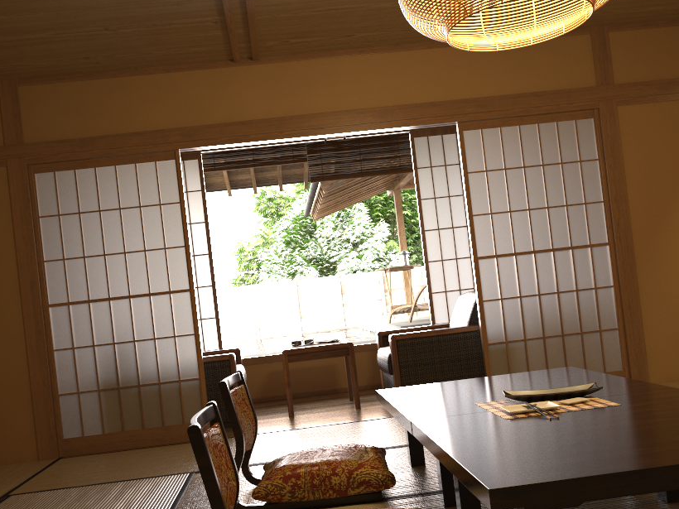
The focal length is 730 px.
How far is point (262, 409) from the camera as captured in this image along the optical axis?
5981mm

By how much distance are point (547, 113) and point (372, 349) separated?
102 inches

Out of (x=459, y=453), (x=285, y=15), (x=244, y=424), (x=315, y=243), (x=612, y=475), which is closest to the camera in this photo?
(x=612, y=475)

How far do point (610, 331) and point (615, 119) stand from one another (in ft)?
11.6

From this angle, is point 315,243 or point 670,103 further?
point 315,243

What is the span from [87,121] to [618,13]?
3.58m

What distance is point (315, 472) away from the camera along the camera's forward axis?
2.90 meters

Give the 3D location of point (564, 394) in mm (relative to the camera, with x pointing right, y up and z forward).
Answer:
(828, -516, 2694)

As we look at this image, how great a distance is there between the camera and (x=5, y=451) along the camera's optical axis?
15.4 feet

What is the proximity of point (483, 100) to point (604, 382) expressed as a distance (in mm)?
2597

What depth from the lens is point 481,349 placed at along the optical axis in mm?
5322

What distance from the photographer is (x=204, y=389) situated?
15.8 feet

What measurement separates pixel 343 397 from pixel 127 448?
200cm

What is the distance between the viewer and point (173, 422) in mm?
7531

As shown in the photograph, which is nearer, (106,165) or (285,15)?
(285,15)

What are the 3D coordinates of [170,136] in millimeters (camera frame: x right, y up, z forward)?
(-1123, 777, 4895)

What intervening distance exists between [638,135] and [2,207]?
4.31 m

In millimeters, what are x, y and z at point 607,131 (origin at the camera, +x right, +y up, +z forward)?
(1843, 846, 5137)

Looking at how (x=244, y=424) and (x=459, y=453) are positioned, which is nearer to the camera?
(x=459, y=453)

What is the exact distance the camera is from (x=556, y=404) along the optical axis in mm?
2541

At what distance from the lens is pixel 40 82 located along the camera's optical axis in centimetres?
487

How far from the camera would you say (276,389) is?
650 cm

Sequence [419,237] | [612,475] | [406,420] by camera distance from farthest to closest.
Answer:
[419,237] > [406,420] > [612,475]
